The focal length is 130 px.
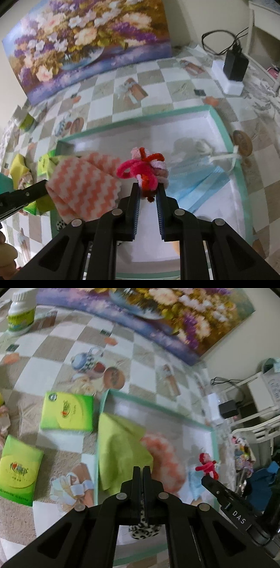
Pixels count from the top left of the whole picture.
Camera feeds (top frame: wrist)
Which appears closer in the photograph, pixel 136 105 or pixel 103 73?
pixel 136 105

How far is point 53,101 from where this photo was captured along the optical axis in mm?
387

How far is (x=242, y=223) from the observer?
0.368ft

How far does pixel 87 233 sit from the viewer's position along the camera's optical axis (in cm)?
6.0

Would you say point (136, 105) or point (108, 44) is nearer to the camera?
point (136, 105)

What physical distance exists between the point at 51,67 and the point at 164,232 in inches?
21.22

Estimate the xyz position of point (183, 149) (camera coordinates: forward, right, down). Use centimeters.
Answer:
(19.6, 6.7, 1.5)

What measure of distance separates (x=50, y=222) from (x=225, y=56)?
0.66m

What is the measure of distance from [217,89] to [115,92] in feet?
0.79

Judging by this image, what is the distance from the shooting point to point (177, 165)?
0.17 meters

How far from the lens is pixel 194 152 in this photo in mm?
190

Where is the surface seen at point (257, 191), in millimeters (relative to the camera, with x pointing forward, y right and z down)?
(136, 186, 77)

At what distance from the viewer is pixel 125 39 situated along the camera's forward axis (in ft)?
1.02

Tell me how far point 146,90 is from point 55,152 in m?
0.23

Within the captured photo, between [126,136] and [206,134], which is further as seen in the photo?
[126,136]

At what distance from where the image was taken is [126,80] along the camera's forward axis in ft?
1.05

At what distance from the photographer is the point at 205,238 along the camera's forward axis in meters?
0.06
